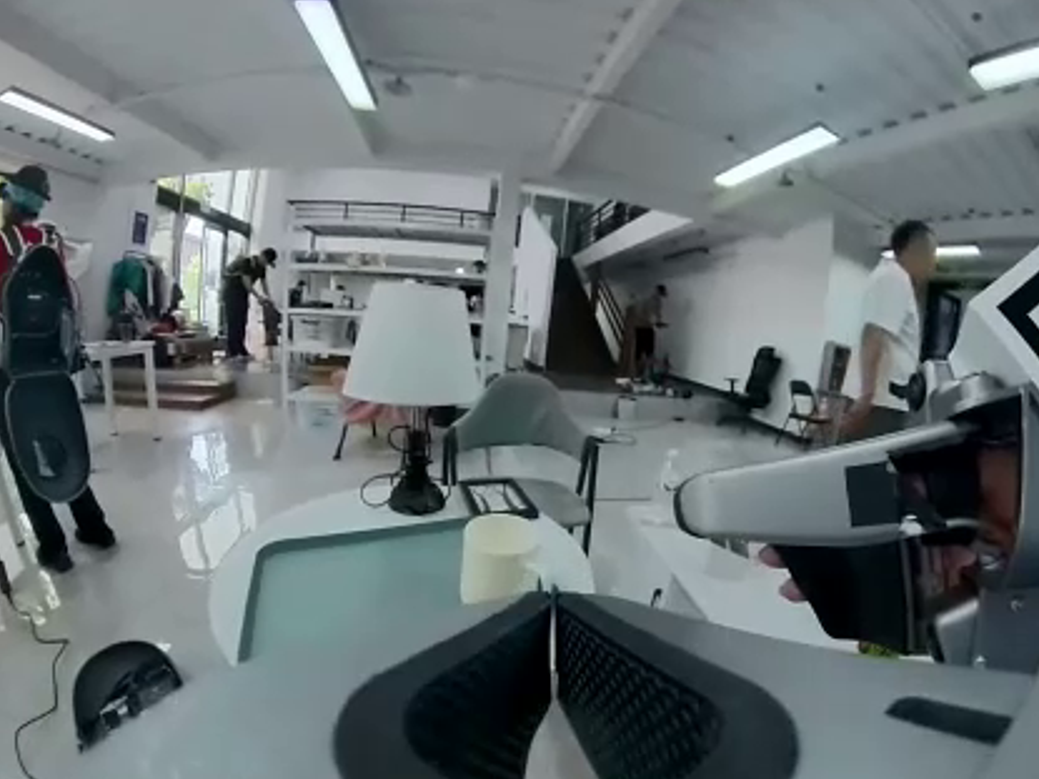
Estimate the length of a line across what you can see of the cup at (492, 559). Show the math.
Actual size ≈ 7.5 cm
Endpoints: (461, 559), (534, 559)
Apparent size = 534 − 461 = 73 px
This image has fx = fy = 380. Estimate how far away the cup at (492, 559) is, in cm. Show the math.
Depth = focal length × actual size ÷ apparent size = 380 × 7.5 ÷ 73 = 39.0 cm
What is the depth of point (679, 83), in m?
2.143
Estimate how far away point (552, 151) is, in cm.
350.0
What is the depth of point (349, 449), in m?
2.588
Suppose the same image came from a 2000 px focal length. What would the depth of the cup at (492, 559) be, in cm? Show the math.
Depth = focal length × actual size ÷ apparent size = 2000 × 7.5 ÷ 73 = 205.5 cm
